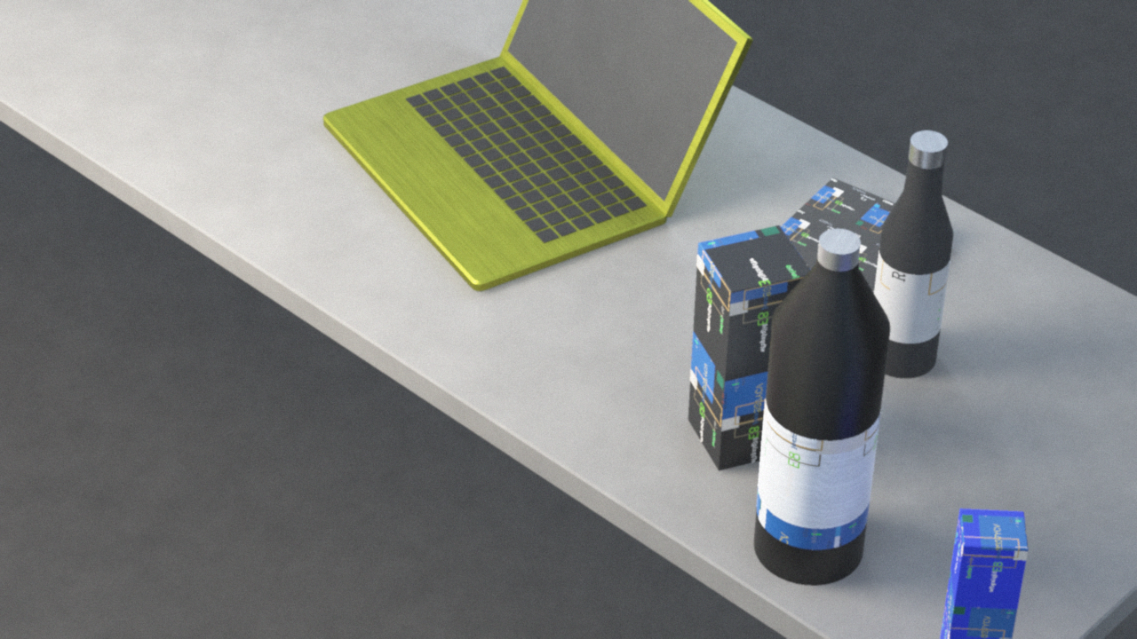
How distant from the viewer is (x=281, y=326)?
10.819 ft

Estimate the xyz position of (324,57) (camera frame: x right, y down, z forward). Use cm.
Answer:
(-24.5, -26.3, 259.8)

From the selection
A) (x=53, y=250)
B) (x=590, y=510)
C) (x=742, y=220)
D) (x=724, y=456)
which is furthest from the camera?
(x=53, y=250)

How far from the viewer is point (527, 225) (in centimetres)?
237.1

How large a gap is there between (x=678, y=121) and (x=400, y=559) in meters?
0.814

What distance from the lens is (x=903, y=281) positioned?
2167 millimetres

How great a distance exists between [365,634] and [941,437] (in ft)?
3.053

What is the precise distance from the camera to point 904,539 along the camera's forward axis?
81.99 inches

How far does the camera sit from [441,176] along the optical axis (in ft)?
7.965

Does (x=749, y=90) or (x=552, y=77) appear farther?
(x=749, y=90)

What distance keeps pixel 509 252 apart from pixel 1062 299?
499 mm

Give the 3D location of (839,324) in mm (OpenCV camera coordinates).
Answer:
(198, 4, 1886)

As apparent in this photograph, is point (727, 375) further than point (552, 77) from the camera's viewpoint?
No

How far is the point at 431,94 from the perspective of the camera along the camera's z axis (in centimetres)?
252.8

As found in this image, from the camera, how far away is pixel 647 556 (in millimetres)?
2989

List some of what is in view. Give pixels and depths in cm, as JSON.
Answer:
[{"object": "box", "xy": [736, 338], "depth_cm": 205.1}, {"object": "bottle", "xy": [916, 261], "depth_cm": 215.0}]

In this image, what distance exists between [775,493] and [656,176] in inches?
19.15

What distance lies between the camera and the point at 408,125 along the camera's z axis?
2.489 meters
